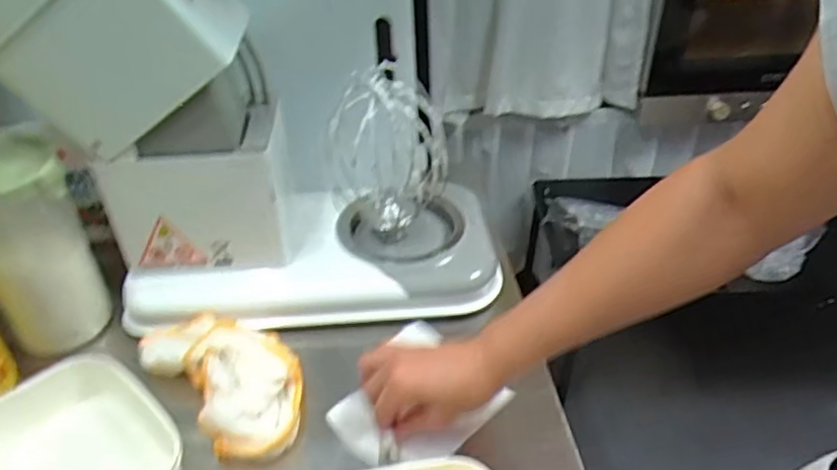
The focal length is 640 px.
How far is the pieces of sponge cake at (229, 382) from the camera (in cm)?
58.0
